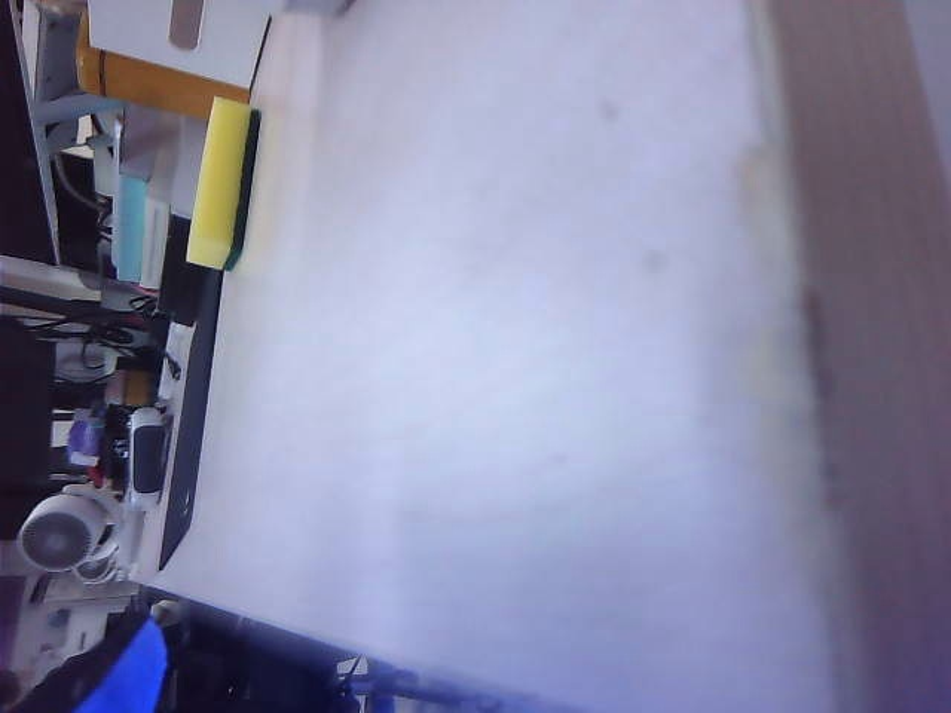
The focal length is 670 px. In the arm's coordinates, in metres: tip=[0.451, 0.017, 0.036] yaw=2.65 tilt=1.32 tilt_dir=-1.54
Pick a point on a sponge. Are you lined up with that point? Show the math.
Sponge: at (219, 219)
Going straight down, the gripper lands at: (430, 617)
Offset right in the image ~ -0.318 m
Offset up in the image ~ 0.265 m
Image right, in the arm's axes = (cos(yaw), sin(yaw)) = (cos(2.65), sin(2.65)) = (-0.882, 0.472)
Image up, in the arm's axes = (-sin(yaw), cos(yaw)) = (-0.472, -0.882)
Move = offset right * image right + offset up * image up = -0.318 * (-0.882, 0.472) + 0.265 * (-0.472, -0.882) = (0.155, -0.384) m
New position = tip + move = (0.451, 0.017) + (0.155, -0.384) = (0.606, -0.367) m
Length of the move = sqrt(0.155**2 + (-0.384)**2) = 0.414 m
Lined up (within 0.02 m)? 0.414 >= 0.02, so no
